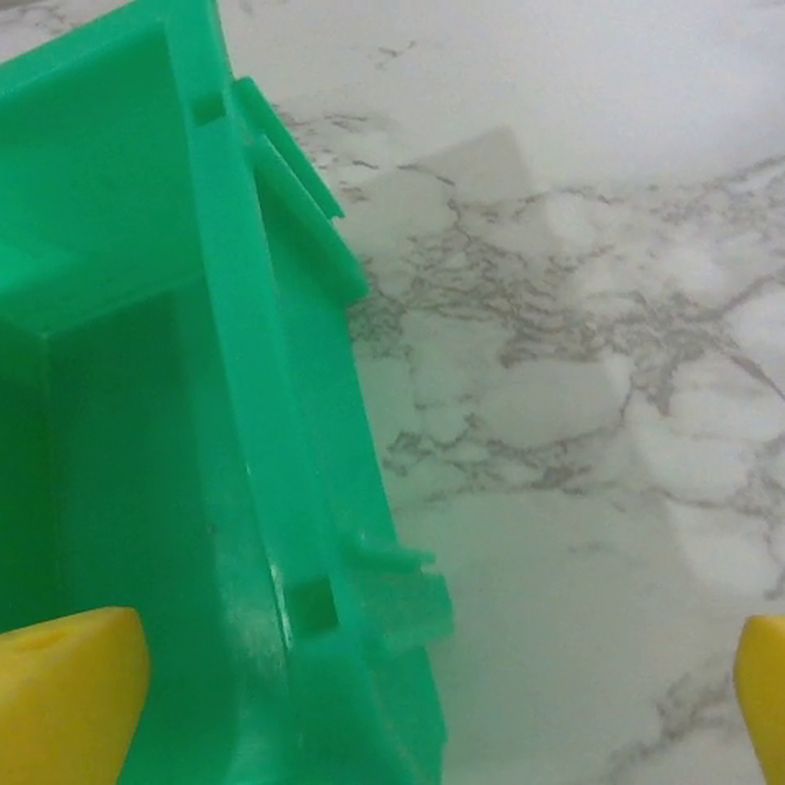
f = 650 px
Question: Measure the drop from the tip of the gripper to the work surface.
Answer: Approximately 6.6 cm.

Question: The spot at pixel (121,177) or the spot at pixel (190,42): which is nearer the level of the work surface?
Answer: The spot at pixel (121,177).

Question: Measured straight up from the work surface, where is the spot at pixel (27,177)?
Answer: Approximately 5.8 cm.

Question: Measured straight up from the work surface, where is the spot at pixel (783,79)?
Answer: Approximately 0.0 cm.

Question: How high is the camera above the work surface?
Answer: Approximately 16.3 cm.

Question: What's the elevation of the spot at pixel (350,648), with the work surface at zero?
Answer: Approximately 7.6 cm.

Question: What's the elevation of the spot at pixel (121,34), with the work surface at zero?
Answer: Approximately 8.0 cm.

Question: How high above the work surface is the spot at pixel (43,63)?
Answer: Approximately 7.9 cm.

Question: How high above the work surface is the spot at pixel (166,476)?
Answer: Approximately 0.0 cm.

